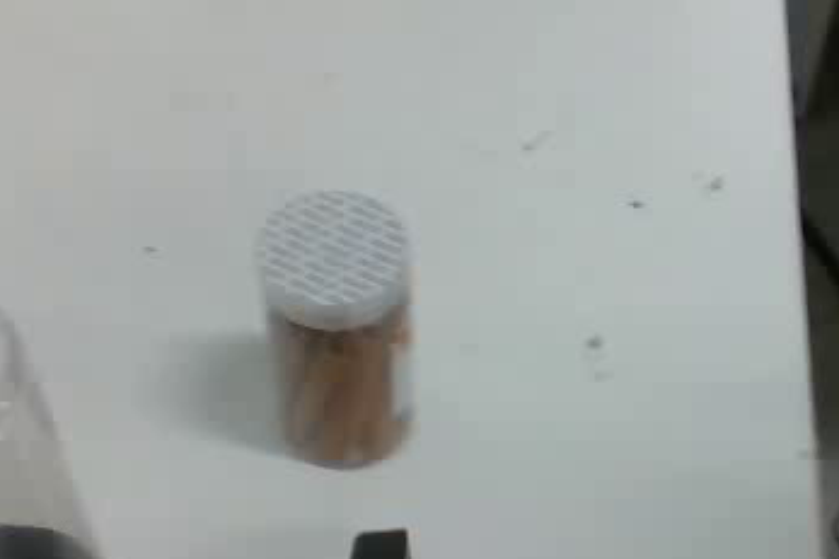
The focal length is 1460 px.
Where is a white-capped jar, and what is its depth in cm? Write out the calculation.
Location: (334, 255)
Opposite edges: (269, 329), (409, 329)
Apparent size = 409 - 269 = 140 px
Actual size ~ 5.9 cm
Depth = focal length * actual size / apparent size = 1460 * 5.9 / 140 = 61.5 cm
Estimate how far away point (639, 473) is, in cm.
67.9
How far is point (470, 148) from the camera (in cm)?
80.2
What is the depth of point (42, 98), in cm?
81.0
